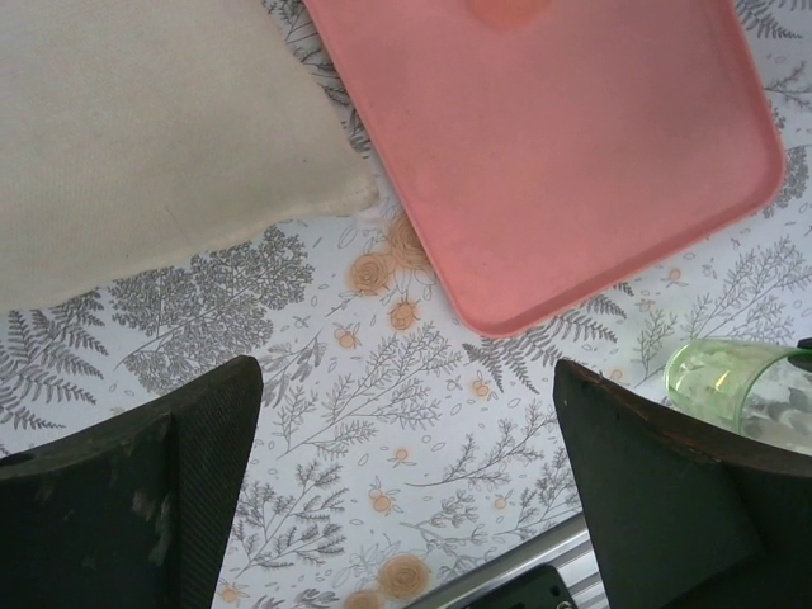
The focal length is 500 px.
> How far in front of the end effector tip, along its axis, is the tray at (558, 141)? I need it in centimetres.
The forward distance from the fingertips along the approach axis to the tray at (558, 141) is 24.0 centimetres.
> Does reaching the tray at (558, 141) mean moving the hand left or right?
Measured against the claw, the tray at (558, 141) lies right.
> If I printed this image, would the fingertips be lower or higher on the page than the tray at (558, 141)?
The fingertips are lower in the image.
